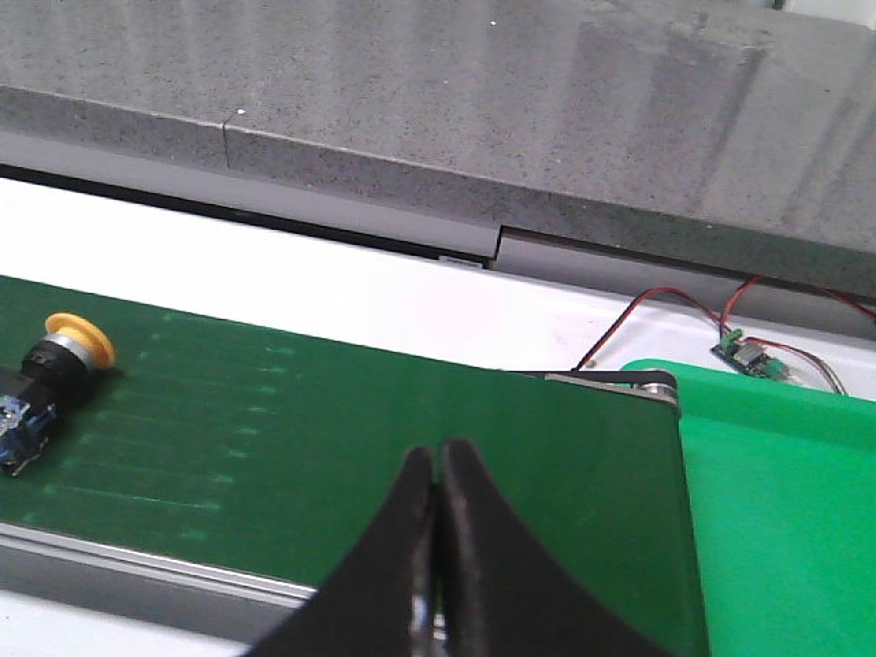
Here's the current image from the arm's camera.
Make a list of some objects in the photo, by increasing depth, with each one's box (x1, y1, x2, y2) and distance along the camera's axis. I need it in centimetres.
- dark green board: [0, 279, 708, 656], 33.7 cm
- bright green tray: [628, 360, 876, 657], 44.2 cm
- small green circuit board: [710, 328, 790, 381], 51.8 cm

